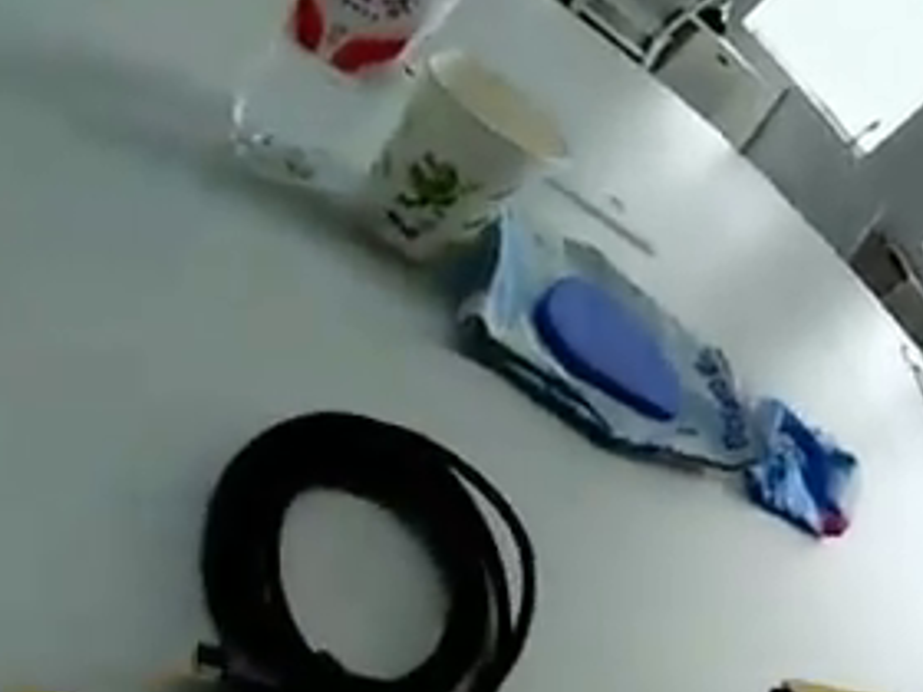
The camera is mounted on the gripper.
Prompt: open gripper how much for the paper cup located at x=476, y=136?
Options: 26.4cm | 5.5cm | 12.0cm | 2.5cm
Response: 5.5cm

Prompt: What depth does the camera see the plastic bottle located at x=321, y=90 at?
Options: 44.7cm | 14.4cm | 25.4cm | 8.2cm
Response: 25.4cm

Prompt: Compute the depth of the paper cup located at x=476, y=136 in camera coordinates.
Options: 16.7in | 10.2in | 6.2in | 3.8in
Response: 10.2in

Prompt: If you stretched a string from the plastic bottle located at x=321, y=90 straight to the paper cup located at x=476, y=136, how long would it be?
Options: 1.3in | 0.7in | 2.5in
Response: 2.5in

